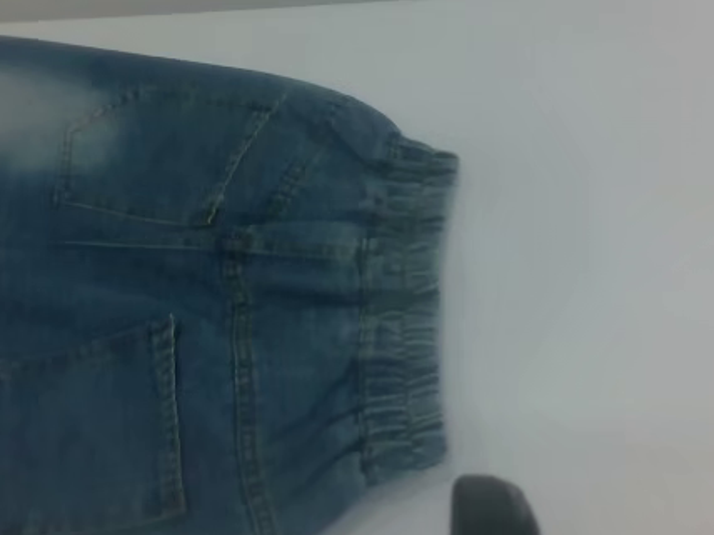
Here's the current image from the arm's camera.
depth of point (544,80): 0.65 meters.
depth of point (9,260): 0.59 meters.
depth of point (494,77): 0.66 meters.
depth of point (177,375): 0.52 meters.
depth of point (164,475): 0.49 meters.
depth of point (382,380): 0.51 meters.
